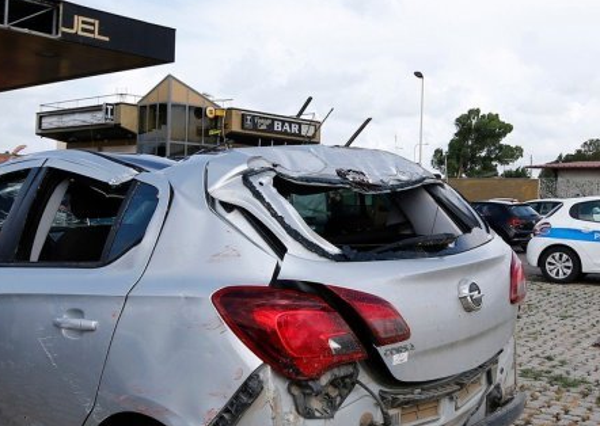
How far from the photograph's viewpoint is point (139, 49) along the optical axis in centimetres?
2015

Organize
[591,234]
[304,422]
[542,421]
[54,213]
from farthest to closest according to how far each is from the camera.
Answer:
[591,234] → [542,421] → [54,213] → [304,422]

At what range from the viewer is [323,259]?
262 cm

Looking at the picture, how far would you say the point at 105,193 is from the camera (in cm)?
333

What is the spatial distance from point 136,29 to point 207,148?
1736 cm

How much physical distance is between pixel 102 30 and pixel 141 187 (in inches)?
679

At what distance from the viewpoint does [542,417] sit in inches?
205

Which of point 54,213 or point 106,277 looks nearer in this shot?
point 106,277

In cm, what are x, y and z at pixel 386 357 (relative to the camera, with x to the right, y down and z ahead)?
(28, 47, 256)

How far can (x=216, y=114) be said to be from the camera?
2779 cm

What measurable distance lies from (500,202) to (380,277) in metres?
19.6

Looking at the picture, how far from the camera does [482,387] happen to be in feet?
10.5

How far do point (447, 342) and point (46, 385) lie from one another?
1.55m

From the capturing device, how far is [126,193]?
10.3ft

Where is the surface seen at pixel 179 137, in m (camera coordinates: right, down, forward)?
(-5.07, -3.16, 33.21)

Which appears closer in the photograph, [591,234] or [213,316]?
[213,316]

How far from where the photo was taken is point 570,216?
43.9 ft

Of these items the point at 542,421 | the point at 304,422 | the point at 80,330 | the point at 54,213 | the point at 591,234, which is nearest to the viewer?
the point at 304,422

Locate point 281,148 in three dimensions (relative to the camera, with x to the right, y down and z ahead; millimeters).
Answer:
(-75, -261, 3206)

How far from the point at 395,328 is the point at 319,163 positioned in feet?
2.88

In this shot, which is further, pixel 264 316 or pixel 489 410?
pixel 489 410

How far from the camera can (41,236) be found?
3460 mm

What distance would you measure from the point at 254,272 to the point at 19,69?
23.0 meters
